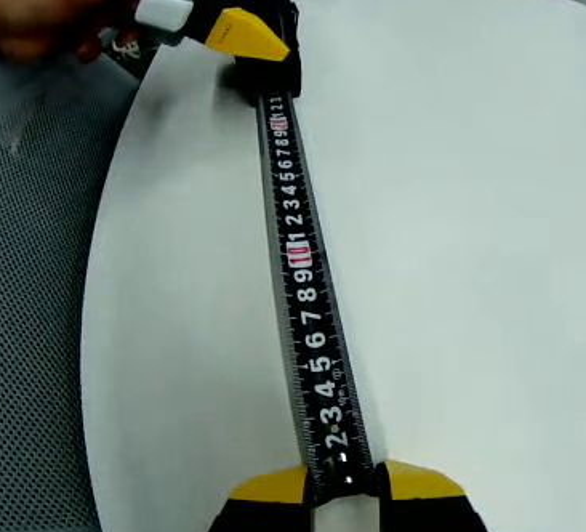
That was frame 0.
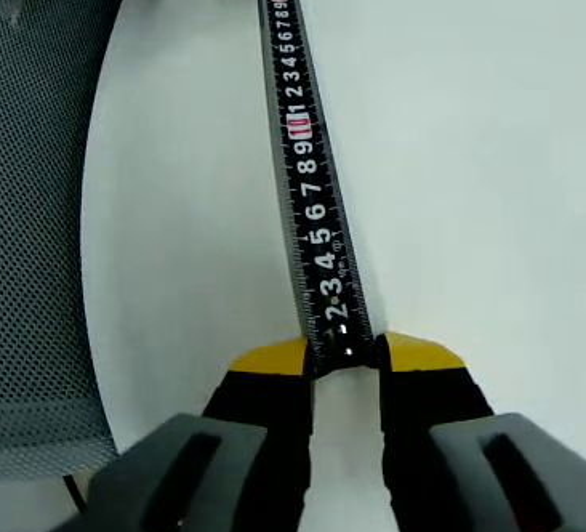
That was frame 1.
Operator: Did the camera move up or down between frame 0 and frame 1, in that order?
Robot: down
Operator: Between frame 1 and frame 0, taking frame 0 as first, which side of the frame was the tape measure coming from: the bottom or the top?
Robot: the bottom
